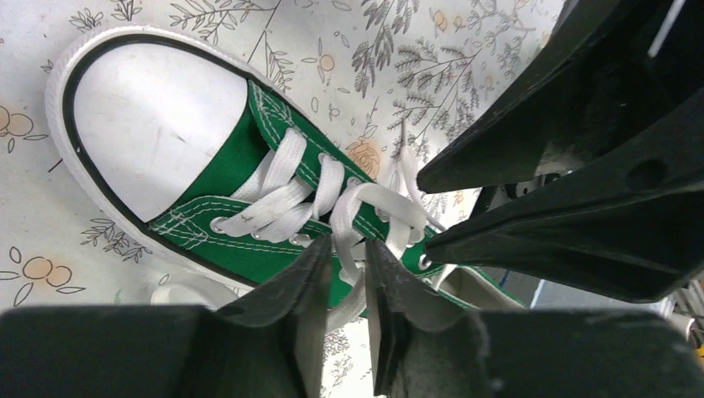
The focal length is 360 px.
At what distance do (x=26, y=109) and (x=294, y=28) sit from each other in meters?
0.125

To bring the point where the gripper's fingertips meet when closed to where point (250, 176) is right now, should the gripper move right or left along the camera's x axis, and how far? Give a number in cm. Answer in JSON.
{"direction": "left", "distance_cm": 4.0}

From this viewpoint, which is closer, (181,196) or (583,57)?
(583,57)

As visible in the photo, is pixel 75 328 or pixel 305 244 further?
pixel 305 244

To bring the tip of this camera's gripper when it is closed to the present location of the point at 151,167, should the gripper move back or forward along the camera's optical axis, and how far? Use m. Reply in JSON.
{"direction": "back", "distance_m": 0.019}

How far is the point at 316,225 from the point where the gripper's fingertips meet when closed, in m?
0.018

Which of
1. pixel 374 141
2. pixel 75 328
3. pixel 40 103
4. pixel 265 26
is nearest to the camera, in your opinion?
pixel 75 328

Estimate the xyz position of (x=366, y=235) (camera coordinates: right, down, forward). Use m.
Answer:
(0.006, 0.014, 0.156)

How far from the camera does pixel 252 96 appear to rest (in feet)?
0.475

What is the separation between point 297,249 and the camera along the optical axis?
0.549 ft

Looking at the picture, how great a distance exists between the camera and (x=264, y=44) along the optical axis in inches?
7.34

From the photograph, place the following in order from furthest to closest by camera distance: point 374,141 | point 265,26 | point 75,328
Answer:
1. point 374,141
2. point 265,26
3. point 75,328

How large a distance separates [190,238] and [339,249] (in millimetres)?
62

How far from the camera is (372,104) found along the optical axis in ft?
0.749

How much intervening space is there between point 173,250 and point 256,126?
63 mm

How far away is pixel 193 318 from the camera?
0.106 ft

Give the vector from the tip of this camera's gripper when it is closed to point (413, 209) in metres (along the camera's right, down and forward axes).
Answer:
(0.028, -0.016, 0.004)

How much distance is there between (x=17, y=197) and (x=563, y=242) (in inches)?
8.09

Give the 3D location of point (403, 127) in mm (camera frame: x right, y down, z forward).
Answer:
(34, -52, 245)

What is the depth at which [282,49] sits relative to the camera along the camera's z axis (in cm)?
19.2

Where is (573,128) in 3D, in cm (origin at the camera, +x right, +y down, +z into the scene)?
(8.4, -2.8, 13.5)

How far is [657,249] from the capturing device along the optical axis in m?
0.109

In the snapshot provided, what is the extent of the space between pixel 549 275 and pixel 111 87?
0.556 ft

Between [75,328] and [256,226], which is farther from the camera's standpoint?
[256,226]

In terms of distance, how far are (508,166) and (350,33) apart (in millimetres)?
126

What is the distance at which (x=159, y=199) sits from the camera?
0.445 ft

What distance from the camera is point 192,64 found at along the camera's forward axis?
0.135m
